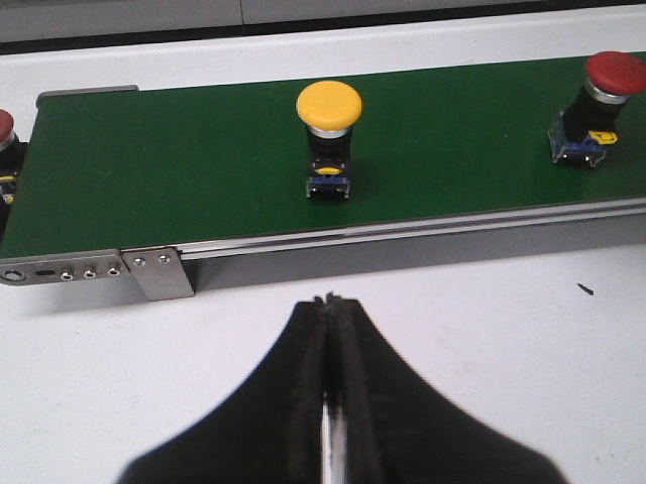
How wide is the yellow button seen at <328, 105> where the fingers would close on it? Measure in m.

0.039

